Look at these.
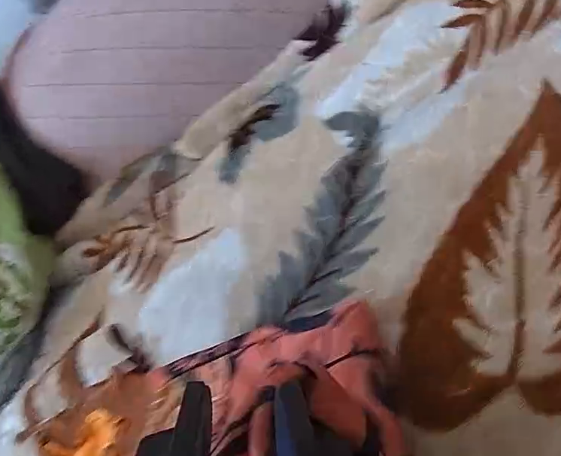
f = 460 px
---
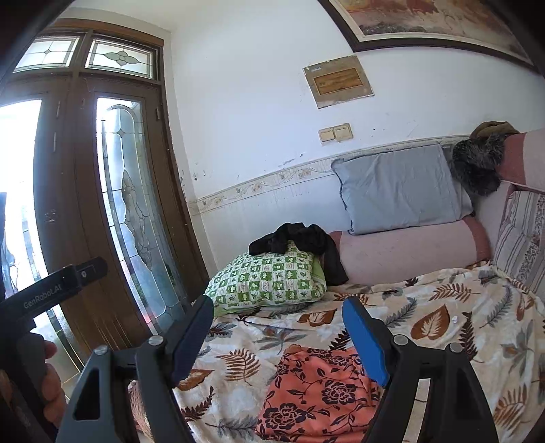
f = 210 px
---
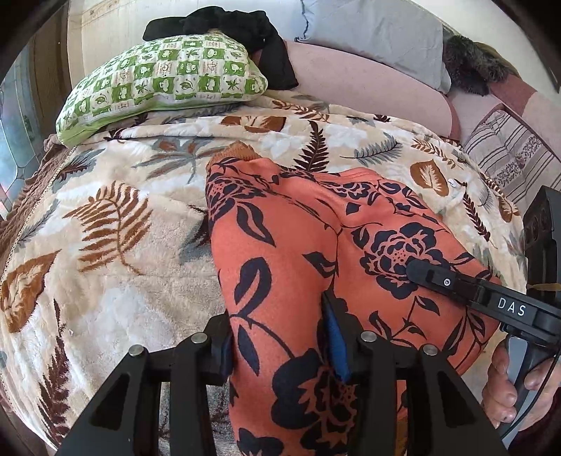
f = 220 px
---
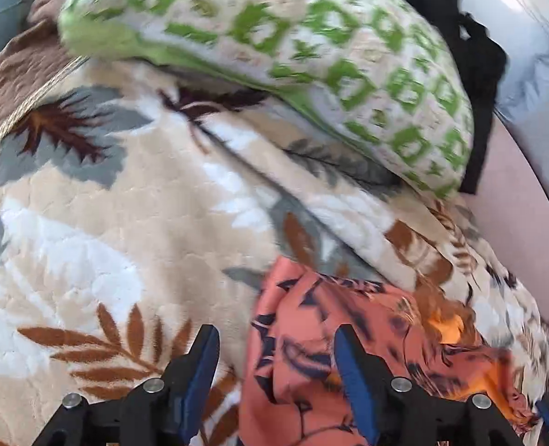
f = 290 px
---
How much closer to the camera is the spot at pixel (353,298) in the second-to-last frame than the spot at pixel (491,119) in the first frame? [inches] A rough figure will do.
4 inches
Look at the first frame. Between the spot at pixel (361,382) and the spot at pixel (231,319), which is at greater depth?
the spot at pixel (231,319)
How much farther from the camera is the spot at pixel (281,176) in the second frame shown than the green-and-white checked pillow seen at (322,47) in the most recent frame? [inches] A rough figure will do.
37 inches
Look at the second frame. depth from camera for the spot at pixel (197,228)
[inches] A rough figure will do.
around 55 inches
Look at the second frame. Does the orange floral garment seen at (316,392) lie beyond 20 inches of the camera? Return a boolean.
false
